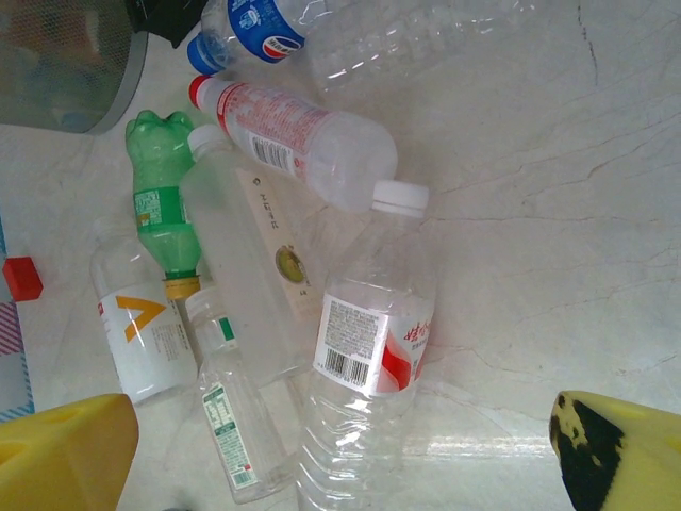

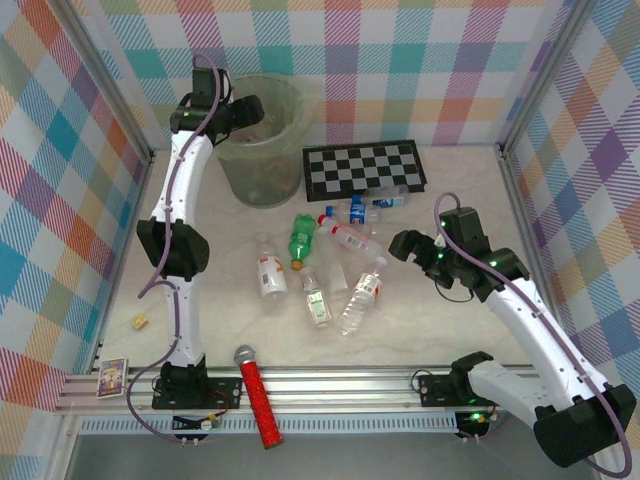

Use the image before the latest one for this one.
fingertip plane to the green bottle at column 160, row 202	25.6 cm
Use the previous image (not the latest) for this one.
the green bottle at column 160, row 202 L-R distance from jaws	14.6 cm left
